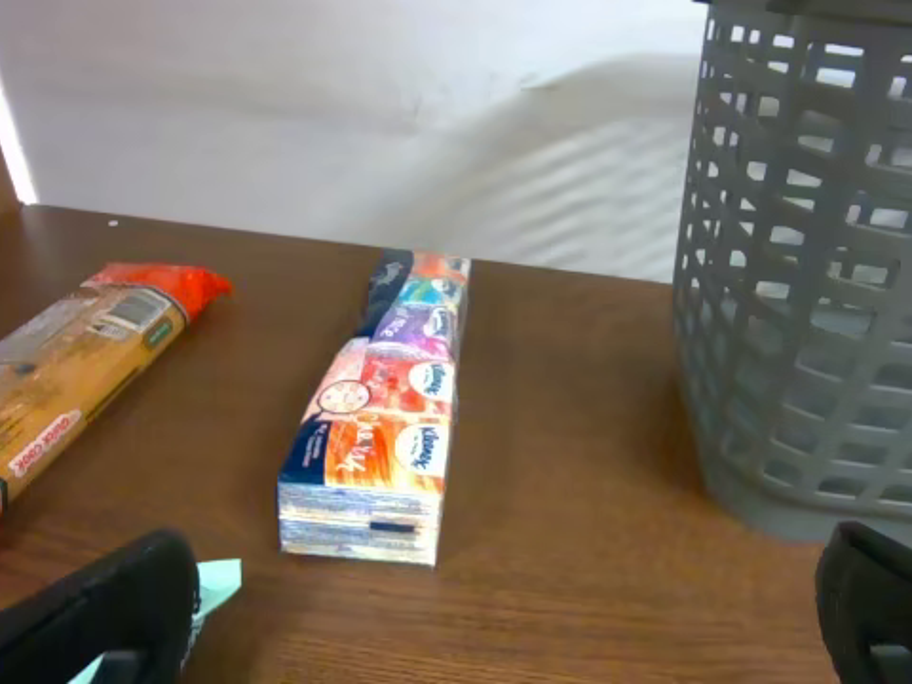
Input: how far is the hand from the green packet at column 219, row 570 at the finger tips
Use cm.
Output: 19.5 cm.
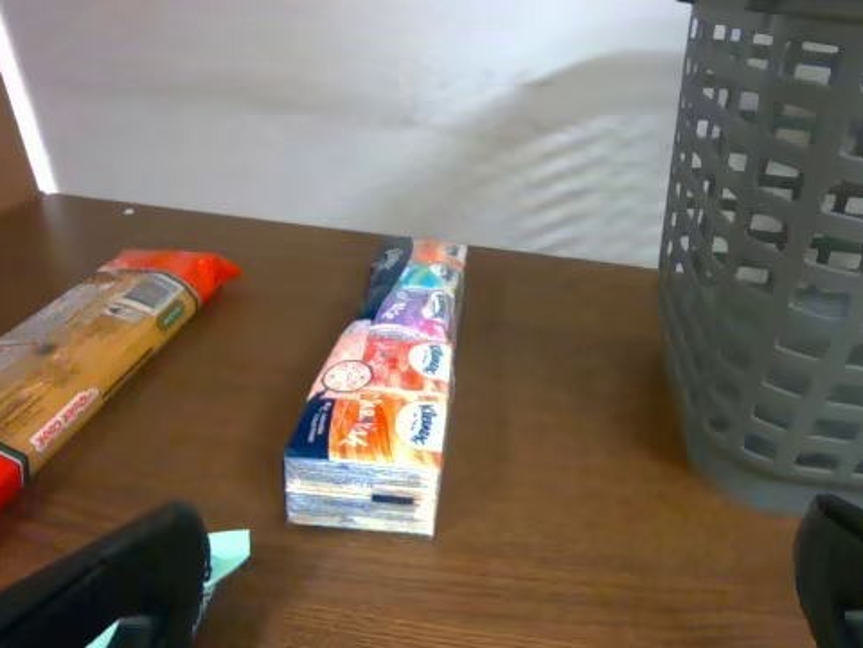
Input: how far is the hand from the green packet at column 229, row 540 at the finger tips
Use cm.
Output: 19.5 cm.
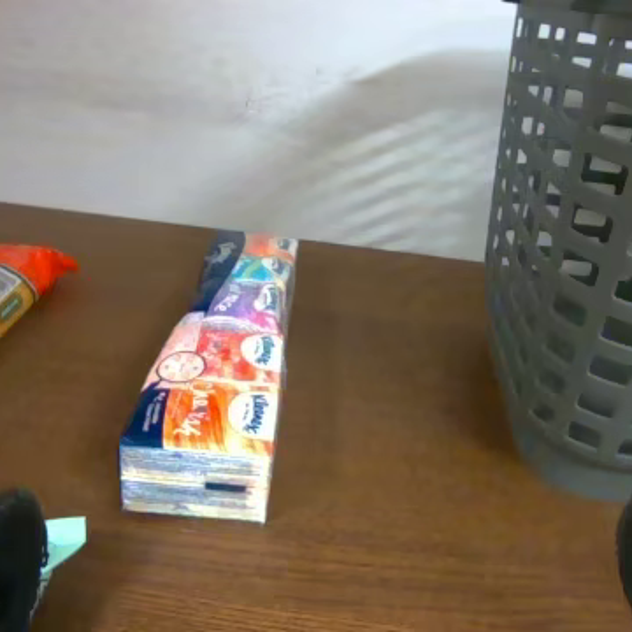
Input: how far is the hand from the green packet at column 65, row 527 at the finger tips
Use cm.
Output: 19.5 cm.
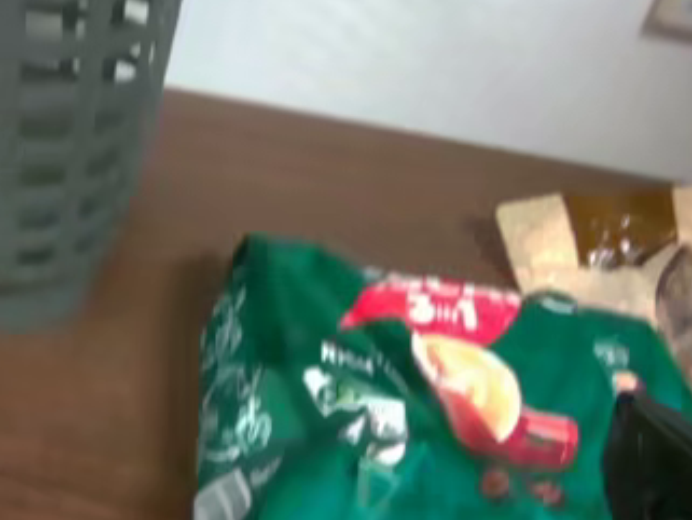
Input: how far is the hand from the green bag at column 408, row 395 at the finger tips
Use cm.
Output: 18.1 cm.
